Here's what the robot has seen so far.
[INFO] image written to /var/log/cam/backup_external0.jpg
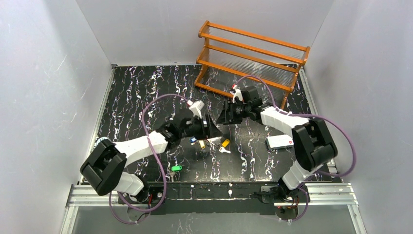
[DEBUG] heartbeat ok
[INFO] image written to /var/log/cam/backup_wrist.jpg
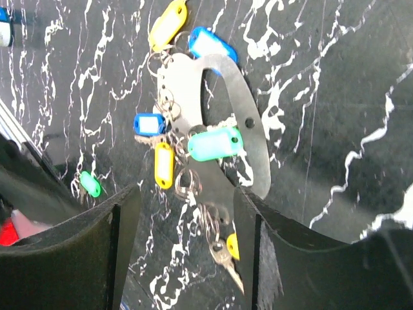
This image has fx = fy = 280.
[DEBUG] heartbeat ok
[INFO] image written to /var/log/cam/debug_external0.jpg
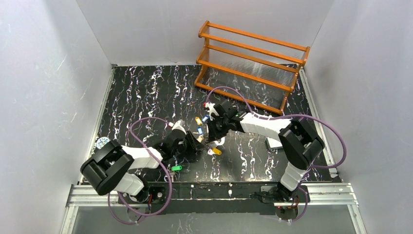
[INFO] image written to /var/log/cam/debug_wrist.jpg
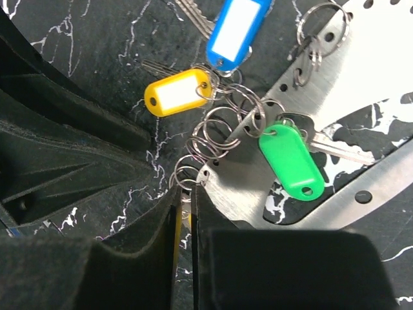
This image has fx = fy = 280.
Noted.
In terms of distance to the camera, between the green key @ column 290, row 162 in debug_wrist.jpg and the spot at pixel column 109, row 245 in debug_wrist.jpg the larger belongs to the green key @ column 290, row 162 in debug_wrist.jpg.
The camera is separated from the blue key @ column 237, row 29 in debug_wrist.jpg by 6 inches.
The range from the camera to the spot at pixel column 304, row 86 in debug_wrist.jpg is 6 inches.
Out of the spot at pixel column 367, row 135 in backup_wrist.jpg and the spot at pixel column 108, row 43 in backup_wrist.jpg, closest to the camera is the spot at pixel column 367, row 135 in backup_wrist.jpg.
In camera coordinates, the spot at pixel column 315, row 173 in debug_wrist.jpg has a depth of 6 inches.
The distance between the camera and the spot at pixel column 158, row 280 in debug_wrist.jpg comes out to 3 inches.
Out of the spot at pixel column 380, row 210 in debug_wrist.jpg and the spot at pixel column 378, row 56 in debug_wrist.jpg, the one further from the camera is the spot at pixel column 380, row 210 in debug_wrist.jpg.
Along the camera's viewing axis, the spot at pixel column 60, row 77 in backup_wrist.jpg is 15 inches out.
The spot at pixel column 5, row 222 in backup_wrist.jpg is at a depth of 8 inches.
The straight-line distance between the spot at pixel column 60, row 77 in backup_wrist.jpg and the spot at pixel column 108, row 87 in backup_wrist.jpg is 5 inches.
